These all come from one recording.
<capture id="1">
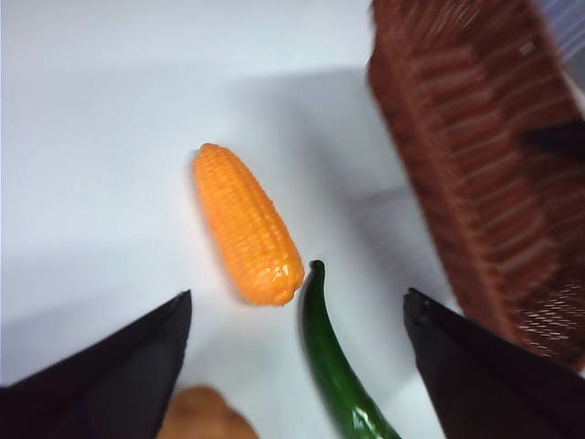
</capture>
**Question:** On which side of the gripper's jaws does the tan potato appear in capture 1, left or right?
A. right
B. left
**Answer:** B. left

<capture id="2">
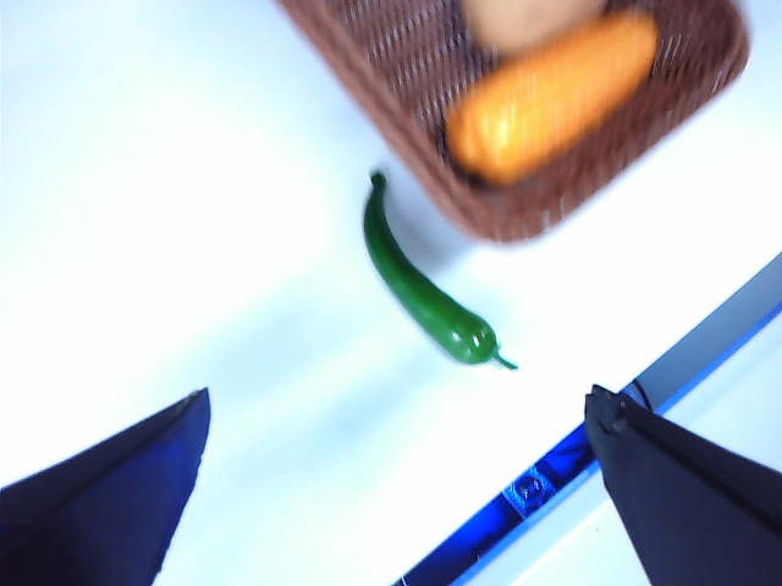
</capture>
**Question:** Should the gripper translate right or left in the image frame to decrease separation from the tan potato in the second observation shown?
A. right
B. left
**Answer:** A. right

